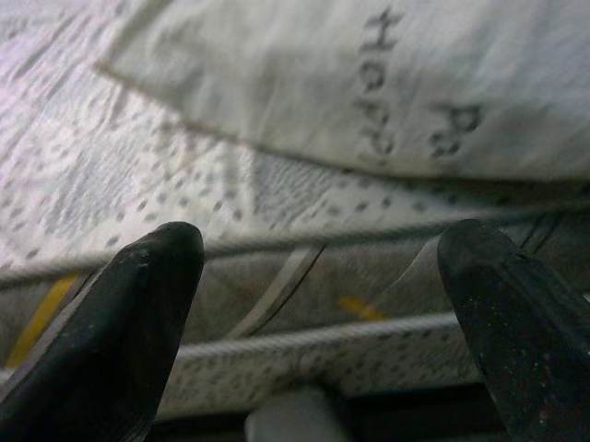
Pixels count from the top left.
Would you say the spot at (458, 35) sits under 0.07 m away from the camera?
nope

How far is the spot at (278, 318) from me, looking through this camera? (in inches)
9.5 in

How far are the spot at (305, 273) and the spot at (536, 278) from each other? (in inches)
6.5 in

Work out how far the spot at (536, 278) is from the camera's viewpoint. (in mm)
67 mm

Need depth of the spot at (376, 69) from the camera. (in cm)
17.8 cm

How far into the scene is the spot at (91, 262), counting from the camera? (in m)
0.228 m

